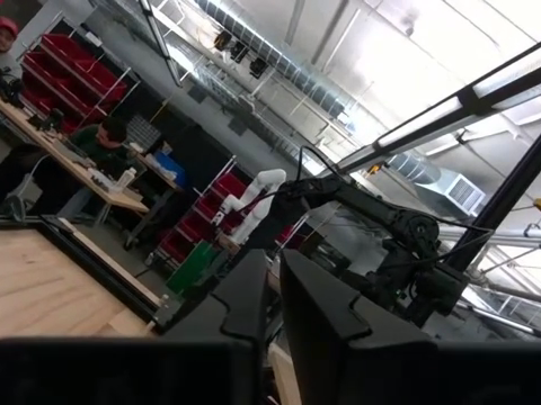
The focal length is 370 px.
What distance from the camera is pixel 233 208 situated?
2.492 metres

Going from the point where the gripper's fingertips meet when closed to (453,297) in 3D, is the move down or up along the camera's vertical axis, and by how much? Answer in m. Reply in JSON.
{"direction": "down", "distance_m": 0.136}

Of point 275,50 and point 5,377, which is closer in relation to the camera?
point 5,377

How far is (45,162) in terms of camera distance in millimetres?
2191

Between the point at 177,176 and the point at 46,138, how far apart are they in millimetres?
1982

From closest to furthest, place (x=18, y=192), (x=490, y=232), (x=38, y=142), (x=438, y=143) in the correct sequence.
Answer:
(x=490, y=232) < (x=38, y=142) < (x=18, y=192) < (x=438, y=143)

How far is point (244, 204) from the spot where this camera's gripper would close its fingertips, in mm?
2364

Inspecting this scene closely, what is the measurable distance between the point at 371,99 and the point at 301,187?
9.290ft

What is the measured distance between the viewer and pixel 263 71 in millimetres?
4036

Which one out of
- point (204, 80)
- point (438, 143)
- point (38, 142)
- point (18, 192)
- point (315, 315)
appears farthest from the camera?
point (204, 80)

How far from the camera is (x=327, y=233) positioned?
435.9 cm

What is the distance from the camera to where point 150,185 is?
12.619 feet

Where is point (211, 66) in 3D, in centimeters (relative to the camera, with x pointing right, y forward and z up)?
(-71.8, 435.5, 163.5)

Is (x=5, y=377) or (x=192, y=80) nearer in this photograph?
(x=5, y=377)

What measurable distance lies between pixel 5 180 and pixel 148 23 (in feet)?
9.113

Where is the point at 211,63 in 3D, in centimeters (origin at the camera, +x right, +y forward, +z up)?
(-71.2, 431.7, 166.1)

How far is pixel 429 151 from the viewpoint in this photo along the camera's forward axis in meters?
3.435

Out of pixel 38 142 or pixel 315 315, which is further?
pixel 38 142

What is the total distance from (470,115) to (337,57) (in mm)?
1676

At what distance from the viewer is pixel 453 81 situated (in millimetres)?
2550

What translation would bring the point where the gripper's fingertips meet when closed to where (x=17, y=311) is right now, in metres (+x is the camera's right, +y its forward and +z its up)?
(-0.342, 0.351, -0.127)

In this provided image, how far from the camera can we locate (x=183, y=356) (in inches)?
1.35

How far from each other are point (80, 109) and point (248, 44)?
179.7 cm

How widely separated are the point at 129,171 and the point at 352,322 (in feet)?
7.698

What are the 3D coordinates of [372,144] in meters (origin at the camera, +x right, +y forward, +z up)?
(0.838, 3.104, 0.481)

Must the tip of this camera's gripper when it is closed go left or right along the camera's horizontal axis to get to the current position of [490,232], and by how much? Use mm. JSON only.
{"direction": "right", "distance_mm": 417}

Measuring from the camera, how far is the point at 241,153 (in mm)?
4348
